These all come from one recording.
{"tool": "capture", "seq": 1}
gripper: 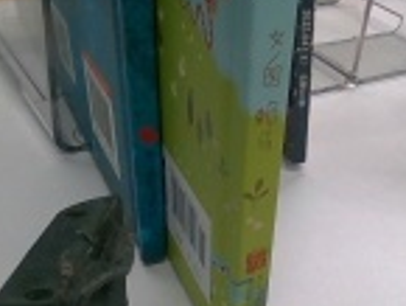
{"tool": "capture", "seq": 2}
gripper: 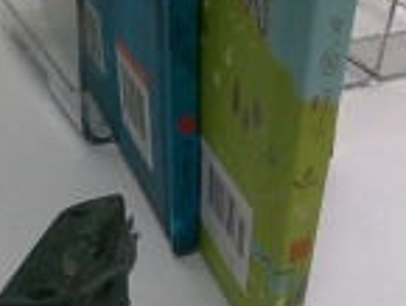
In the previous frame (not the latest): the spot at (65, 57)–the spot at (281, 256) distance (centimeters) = 12.5
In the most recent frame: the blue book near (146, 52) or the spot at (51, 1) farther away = spot at (51, 1)
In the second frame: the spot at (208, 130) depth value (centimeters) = 18.5
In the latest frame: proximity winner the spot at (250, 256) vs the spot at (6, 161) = spot at (250, 256)
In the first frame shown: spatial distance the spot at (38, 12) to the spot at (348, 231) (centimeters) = 15.6
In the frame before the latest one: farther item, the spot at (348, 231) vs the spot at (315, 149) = spot at (315, 149)
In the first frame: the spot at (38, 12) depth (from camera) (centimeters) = 25.7
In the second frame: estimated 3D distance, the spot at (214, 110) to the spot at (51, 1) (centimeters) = 13.9
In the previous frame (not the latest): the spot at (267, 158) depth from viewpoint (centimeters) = 13.7
